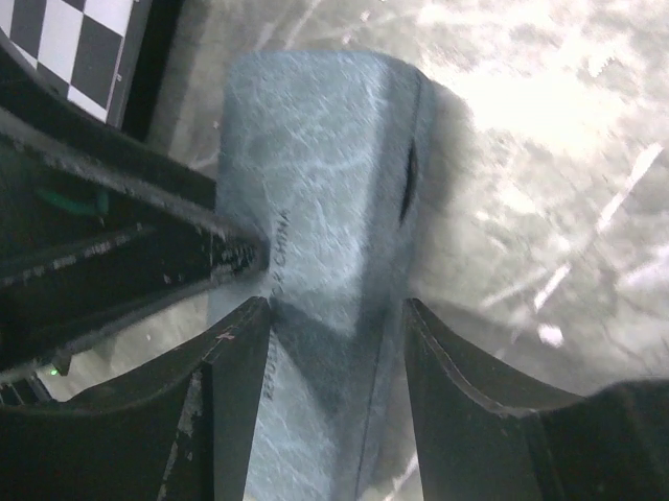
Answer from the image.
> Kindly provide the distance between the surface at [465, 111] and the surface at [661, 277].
Around 7.5 centimetres.
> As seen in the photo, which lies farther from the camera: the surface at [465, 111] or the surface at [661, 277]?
The surface at [465, 111].
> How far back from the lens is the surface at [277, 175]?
Around 14.5 centimetres.
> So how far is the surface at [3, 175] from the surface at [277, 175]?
Around 7.1 centimetres.
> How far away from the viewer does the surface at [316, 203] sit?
Around 13.7 centimetres.
